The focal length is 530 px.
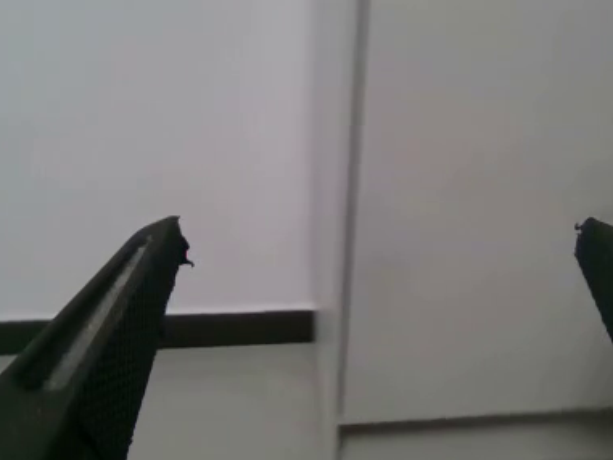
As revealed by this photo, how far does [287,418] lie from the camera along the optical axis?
817 mm

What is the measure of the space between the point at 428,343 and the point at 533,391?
195 millimetres

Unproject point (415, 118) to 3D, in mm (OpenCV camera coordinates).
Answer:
(89, -91, 425)

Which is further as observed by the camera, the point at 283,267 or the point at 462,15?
the point at 283,267

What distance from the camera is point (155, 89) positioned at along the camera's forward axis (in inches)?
27.30

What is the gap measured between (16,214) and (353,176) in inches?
22.01

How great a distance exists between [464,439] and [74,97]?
73.0 cm

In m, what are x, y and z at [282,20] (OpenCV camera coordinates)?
(-0.030, -0.258, 0.658)

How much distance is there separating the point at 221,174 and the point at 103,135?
161mm

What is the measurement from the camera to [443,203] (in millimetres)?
474

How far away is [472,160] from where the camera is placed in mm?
452

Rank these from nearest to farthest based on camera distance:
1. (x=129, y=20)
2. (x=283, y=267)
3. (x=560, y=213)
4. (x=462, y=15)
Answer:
(x=462, y=15), (x=560, y=213), (x=129, y=20), (x=283, y=267)

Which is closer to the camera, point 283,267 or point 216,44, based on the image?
point 216,44

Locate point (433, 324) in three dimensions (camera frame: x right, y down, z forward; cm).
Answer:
(13.9, 10.4, 56.3)

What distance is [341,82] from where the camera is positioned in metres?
0.404

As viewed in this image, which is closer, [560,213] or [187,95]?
[560,213]

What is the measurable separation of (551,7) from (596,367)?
0.473 metres

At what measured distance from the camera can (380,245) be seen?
49.5 cm

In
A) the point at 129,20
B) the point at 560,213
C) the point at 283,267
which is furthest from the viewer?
the point at 283,267

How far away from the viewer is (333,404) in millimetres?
630

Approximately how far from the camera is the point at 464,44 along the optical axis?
0.395 m

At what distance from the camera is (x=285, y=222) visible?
810mm

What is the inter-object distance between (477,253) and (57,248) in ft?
2.040
